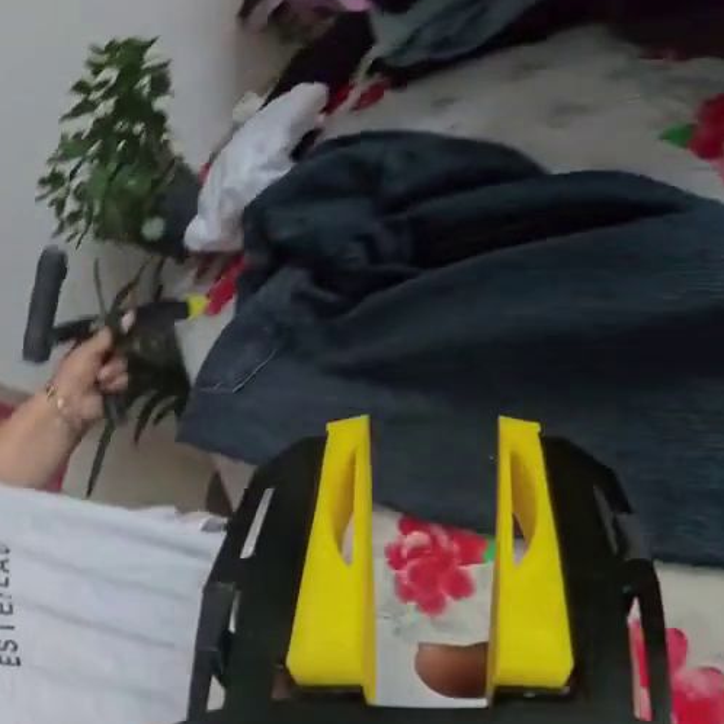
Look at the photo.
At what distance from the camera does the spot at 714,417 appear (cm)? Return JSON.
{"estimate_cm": 19}

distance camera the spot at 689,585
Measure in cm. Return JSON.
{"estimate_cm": 16}

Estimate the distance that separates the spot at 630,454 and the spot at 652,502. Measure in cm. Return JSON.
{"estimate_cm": 3}

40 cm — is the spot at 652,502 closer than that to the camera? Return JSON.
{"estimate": true}

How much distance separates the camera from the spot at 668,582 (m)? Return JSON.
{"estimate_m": 0.17}

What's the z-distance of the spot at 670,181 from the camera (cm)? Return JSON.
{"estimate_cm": 27}

